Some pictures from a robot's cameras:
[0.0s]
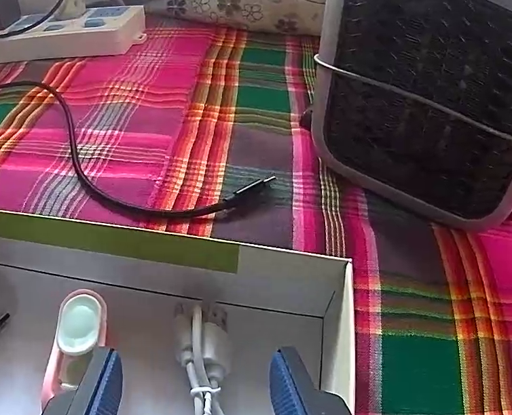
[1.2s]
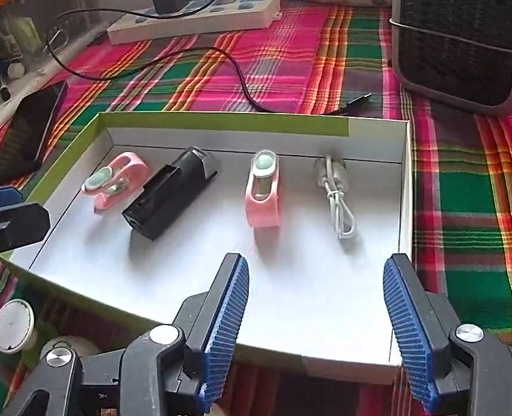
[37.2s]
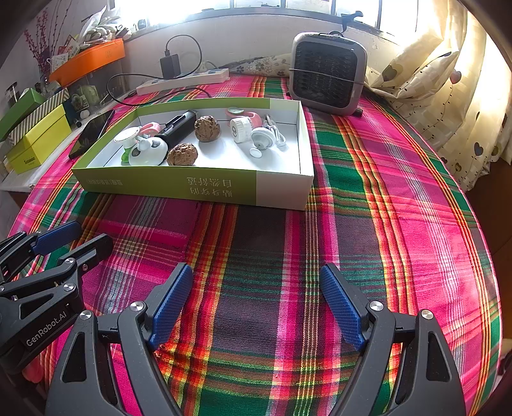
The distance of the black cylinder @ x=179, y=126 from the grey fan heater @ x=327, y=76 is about two hundred twenty millimetres.
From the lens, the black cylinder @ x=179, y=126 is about two hundred two millimetres away.
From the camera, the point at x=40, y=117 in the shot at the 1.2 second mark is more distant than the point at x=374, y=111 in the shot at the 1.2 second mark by eighty-six millimetres.
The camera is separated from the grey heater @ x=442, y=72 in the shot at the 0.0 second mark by one hundred fifty-eight millimetres.
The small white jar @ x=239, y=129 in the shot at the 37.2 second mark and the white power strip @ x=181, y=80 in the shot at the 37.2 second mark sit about three hundred fifty-three millimetres from each other.
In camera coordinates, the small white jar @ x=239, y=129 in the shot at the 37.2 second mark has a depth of one hundred eighty-five millimetres.
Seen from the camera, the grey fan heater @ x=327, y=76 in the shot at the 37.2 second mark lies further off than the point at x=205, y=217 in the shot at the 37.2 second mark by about seventy-five millimetres.
